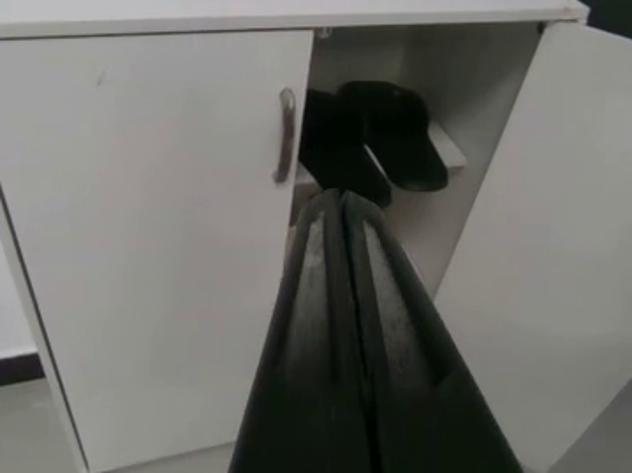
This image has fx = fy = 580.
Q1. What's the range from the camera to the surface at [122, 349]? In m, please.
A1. It's roughly 0.609 meters from the lens.

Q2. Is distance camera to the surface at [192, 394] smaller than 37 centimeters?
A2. Nope.

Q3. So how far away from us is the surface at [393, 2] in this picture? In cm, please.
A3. Depth: 45.8 centimeters.

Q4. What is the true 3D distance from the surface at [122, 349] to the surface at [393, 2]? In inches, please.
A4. The distance is about 17.1 inches.

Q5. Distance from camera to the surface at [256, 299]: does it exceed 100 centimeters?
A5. Nope.

